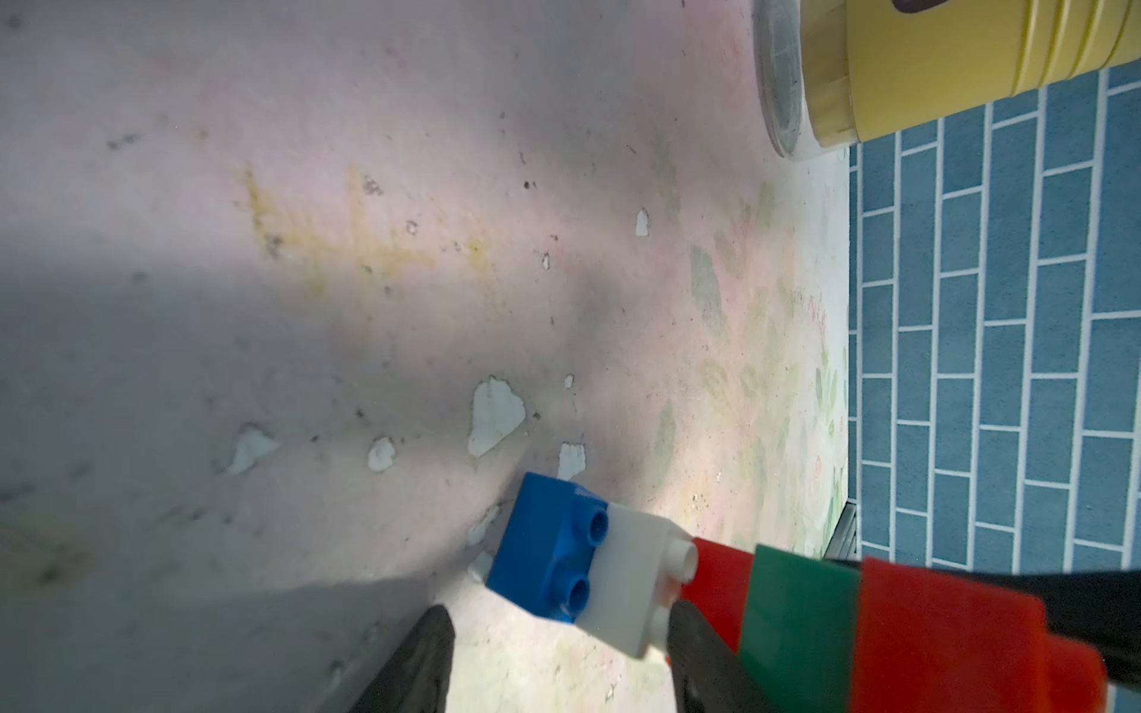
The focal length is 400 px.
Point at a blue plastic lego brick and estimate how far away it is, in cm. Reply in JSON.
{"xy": [556, 526], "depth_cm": 10.1}
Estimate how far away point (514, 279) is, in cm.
10.9
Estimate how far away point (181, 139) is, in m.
0.06
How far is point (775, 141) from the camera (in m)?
0.27
